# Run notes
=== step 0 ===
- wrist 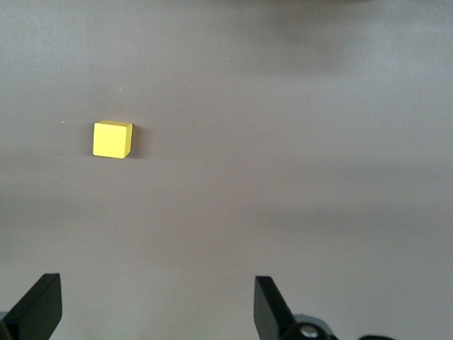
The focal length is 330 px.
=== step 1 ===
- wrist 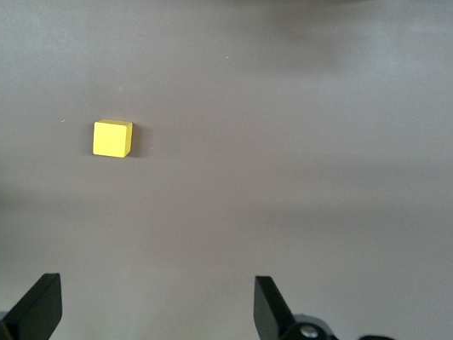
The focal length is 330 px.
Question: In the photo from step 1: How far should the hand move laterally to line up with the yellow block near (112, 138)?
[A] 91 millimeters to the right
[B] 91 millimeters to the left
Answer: B

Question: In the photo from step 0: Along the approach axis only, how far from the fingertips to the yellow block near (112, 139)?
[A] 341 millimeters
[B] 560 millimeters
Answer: A

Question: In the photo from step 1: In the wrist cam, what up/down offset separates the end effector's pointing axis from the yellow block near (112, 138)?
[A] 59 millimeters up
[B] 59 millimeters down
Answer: A

